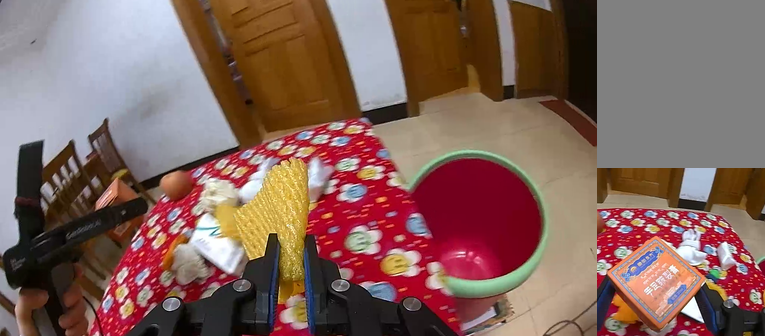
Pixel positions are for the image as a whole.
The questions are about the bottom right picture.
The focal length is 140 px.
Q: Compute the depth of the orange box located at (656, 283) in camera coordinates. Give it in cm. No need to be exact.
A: 8
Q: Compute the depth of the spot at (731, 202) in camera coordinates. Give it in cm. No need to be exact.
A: 215
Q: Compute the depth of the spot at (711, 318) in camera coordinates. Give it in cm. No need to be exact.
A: 7
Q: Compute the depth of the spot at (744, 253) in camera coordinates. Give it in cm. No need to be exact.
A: 40
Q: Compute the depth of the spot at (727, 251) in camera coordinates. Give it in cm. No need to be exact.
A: 34
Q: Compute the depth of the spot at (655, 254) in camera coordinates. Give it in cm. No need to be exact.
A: 9
